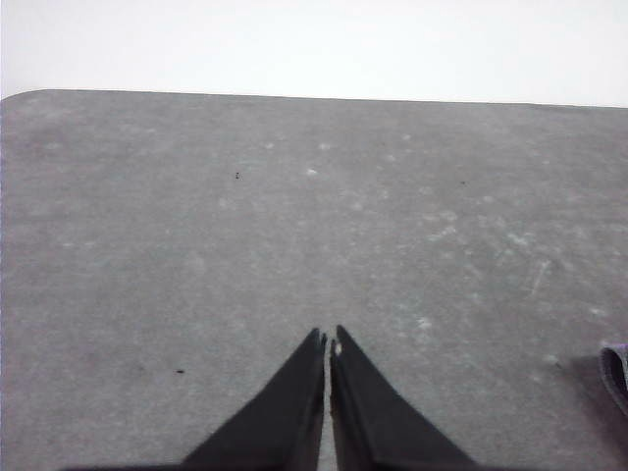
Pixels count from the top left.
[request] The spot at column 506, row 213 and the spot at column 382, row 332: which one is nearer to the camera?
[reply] spot at column 382, row 332
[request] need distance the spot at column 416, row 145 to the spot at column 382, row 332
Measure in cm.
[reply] 33.2
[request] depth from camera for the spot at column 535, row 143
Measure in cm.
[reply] 57.9
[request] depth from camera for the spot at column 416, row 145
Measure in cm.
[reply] 55.7
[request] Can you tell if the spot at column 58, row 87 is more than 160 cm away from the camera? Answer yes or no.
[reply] No.
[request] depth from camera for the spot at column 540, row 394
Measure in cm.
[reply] 24.9
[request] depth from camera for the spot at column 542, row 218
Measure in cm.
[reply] 41.8
